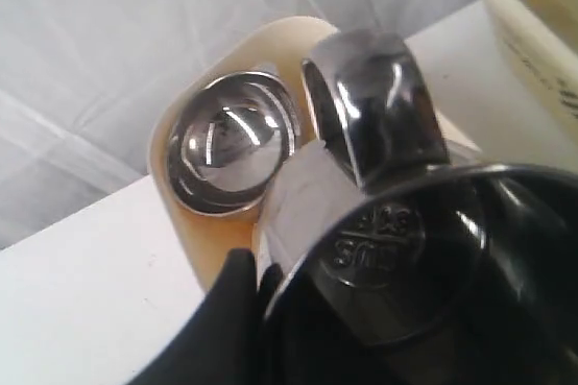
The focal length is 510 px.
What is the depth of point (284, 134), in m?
0.373
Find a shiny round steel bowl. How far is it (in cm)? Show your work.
Pixel: (235, 131)
Endpoints: (185, 204), (276, 78)
Span in the image = √((276 − 185)² + (204 − 78)²) = 155 px
True span ≈ 11.4 cm
Distance = focal length × true span ÷ span in the image = 510 × 11.4 ÷ 155 = 37.5 cm
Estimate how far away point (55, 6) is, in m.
0.490
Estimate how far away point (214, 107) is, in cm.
40.0
